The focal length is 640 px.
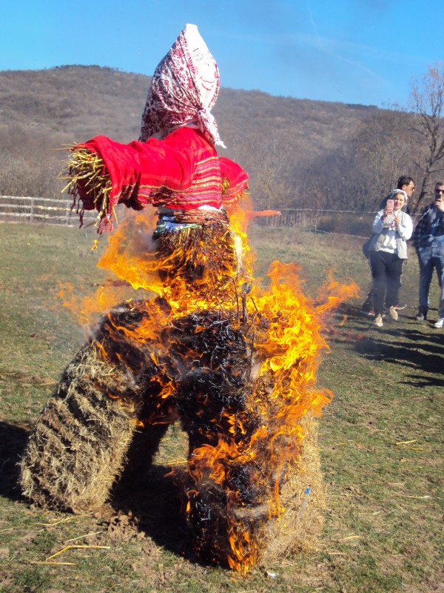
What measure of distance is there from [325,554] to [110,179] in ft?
7.89

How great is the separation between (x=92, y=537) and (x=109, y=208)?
1.83 m

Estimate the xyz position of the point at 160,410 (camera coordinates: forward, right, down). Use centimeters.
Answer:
(371, -36, 66)

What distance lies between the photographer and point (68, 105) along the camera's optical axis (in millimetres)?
75562

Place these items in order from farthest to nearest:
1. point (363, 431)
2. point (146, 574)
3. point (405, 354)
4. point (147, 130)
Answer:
point (405, 354), point (363, 431), point (147, 130), point (146, 574)

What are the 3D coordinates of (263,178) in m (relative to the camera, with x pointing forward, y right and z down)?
(34.75, 2.24, -6.44)

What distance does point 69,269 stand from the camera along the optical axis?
44.9 ft

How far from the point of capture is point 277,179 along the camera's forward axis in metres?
40.9

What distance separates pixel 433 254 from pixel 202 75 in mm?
8246

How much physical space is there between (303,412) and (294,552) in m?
0.85

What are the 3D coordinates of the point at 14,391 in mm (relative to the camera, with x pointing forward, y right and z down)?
(5930, -1932, 878)

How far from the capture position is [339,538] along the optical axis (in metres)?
3.86

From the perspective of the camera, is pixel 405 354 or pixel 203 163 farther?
pixel 405 354

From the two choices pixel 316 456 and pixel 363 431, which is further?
pixel 363 431

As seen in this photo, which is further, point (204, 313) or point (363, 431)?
point (363, 431)

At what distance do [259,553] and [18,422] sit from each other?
2660 mm

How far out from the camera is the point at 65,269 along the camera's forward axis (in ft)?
44.8

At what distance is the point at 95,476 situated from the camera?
368 centimetres

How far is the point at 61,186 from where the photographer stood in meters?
28.0

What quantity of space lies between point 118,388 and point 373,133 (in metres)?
50.5

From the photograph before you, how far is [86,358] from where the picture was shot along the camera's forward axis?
3689mm

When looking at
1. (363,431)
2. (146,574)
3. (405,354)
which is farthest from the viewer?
(405,354)

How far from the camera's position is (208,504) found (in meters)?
3.32
